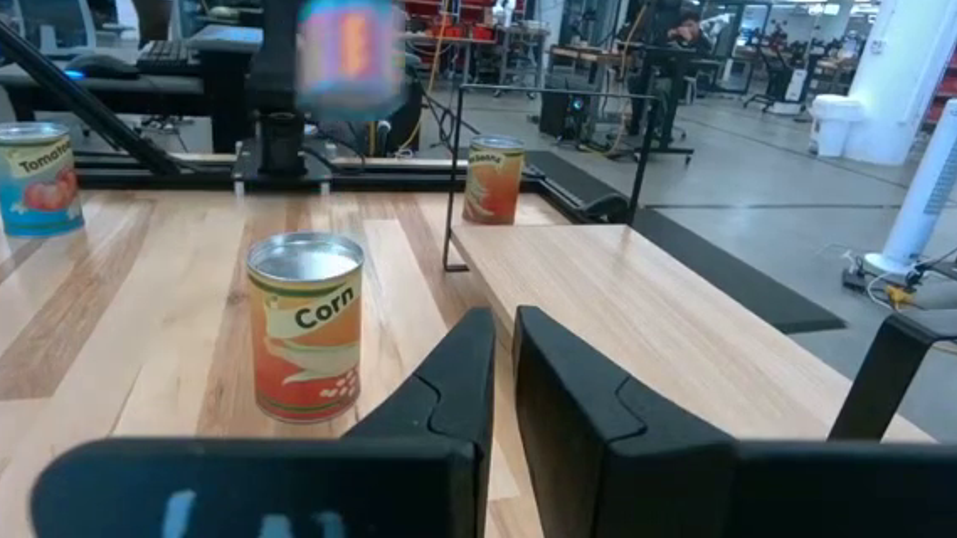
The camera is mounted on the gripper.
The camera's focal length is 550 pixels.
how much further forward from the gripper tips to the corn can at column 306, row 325 0.171 m
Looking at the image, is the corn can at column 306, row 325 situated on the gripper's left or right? Left
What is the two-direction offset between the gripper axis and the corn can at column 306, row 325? 0.092 m to the left and 0.096 m down
